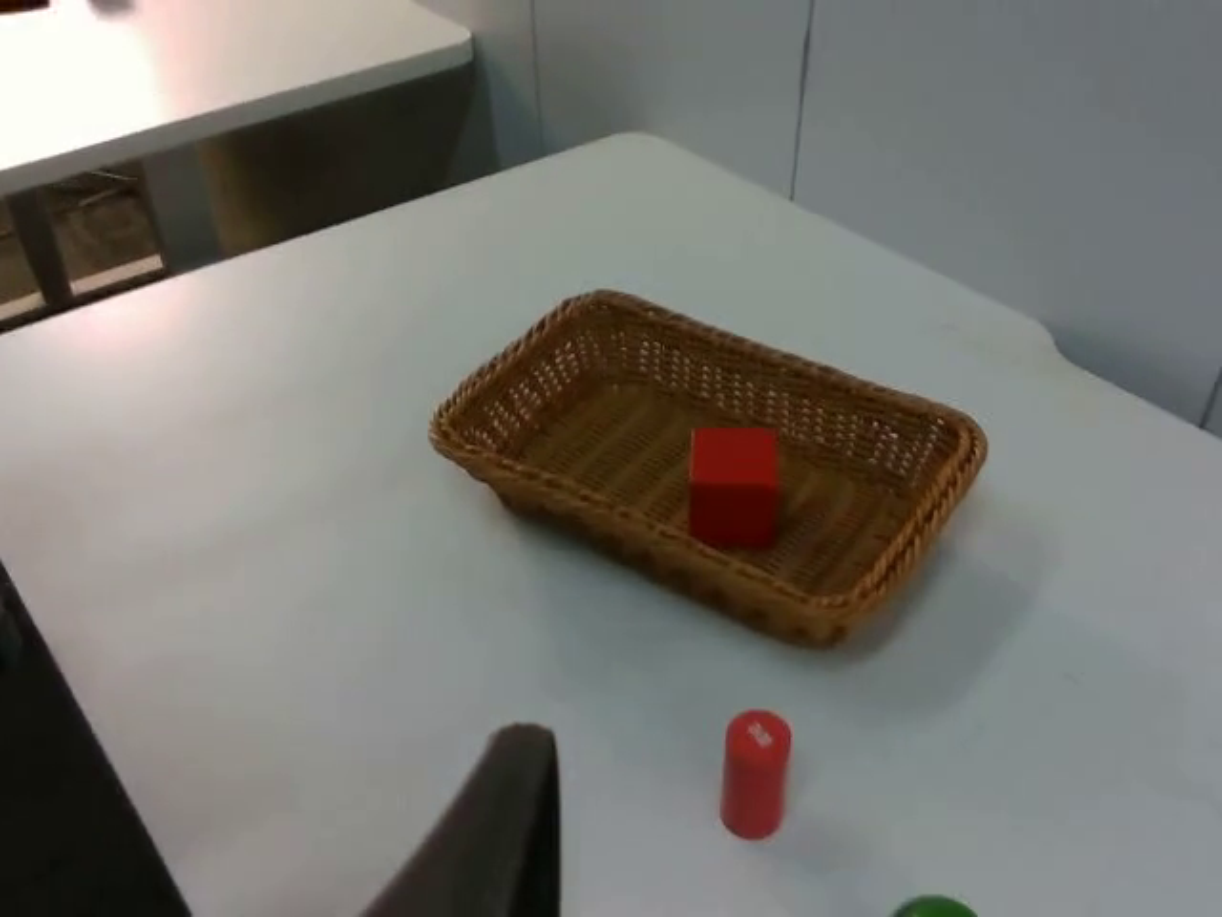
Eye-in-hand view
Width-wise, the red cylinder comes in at 27 millimetres.
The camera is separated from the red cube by 654 millimetres.
